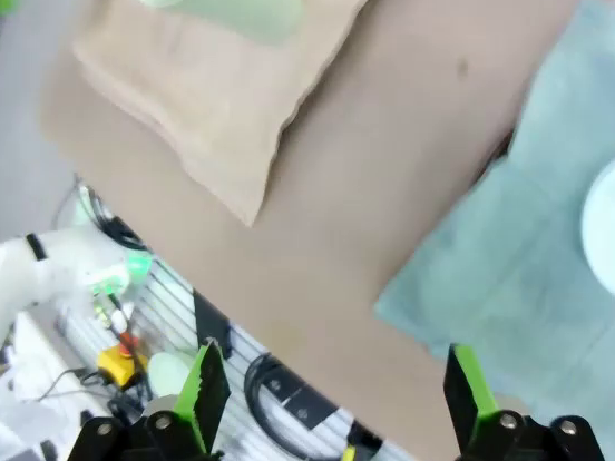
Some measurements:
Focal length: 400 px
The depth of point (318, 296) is 40 cm.
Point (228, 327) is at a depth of 63 cm.
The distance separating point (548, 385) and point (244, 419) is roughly 52 cm.
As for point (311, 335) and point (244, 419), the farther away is point (244, 419).
